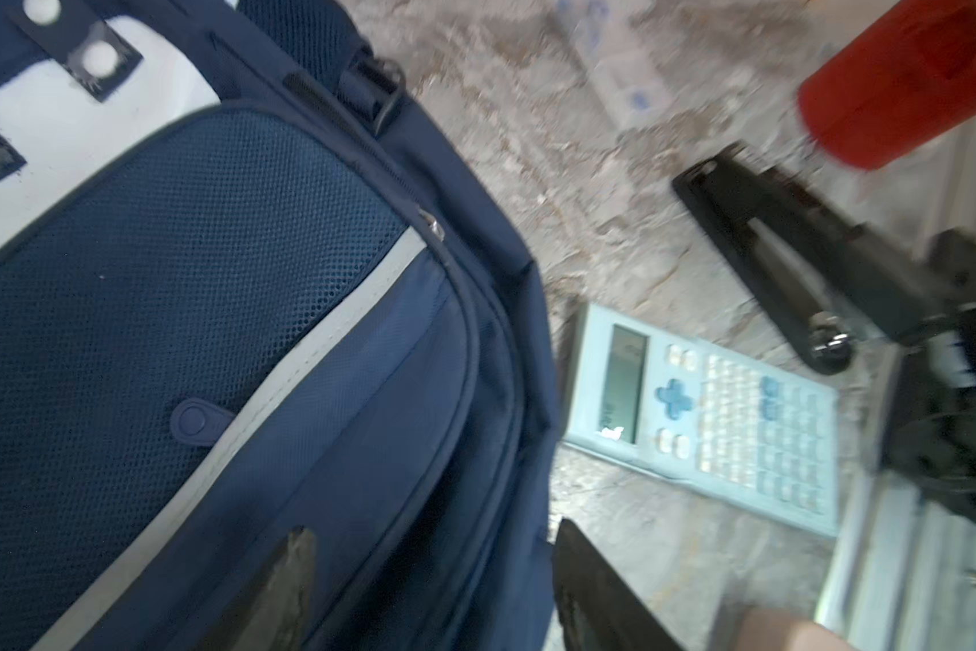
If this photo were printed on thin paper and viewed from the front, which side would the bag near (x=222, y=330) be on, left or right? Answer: Left
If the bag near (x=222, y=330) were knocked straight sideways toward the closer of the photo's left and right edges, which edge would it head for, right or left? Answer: Left
